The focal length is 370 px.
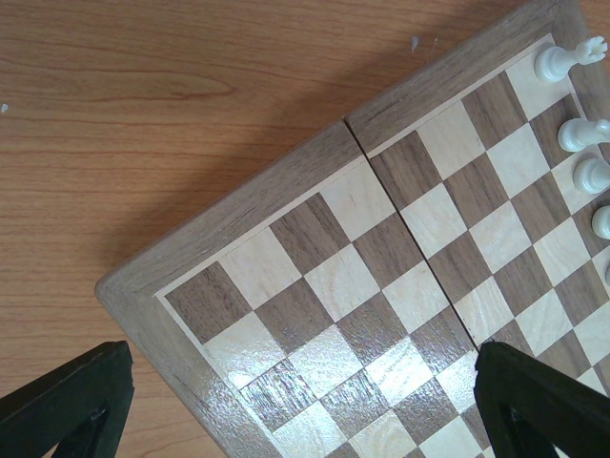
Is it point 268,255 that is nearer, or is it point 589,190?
point 268,255

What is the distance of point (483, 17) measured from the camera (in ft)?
0.699

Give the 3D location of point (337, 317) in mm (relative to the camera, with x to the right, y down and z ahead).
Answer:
(19, 44, 192)

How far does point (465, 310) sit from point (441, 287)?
0.068 feet

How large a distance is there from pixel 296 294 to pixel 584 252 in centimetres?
17.2

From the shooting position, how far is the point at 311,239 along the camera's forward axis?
18.4 cm

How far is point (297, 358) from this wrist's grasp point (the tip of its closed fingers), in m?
0.100

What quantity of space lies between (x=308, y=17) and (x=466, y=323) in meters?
0.187

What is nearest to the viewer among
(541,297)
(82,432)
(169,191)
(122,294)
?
(82,432)

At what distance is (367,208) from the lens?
187 millimetres

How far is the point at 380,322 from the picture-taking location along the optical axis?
0.644ft

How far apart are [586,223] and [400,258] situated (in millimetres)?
117

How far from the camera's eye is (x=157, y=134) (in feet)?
0.621

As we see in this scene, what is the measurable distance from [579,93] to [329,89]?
0.138 meters

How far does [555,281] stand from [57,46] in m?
0.292

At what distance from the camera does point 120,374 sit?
0.295 feet

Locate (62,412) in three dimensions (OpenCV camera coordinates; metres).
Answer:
(-0.045, 0.034, 0.069)

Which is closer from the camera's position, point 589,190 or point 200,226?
point 200,226

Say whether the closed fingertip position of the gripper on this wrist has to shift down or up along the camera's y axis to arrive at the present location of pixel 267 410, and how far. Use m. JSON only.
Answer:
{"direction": "down", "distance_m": 0.058}

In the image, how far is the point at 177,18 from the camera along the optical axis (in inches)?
7.26

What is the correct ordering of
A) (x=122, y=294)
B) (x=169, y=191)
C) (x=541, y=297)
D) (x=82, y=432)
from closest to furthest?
(x=82, y=432), (x=122, y=294), (x=169, y=191), (x=541, y=297)

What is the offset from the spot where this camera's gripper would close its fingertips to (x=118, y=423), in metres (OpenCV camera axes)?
(-0.045, 0.012, -0.006)

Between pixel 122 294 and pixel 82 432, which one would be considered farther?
pixel 122 294

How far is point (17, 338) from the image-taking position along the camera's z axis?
0.620 feet

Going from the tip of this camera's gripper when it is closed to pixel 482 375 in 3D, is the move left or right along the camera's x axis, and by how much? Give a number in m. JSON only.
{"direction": "right", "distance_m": 0.044}

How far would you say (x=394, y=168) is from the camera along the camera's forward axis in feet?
0.615

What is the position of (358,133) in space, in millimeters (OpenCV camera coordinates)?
(28, -48, 182)
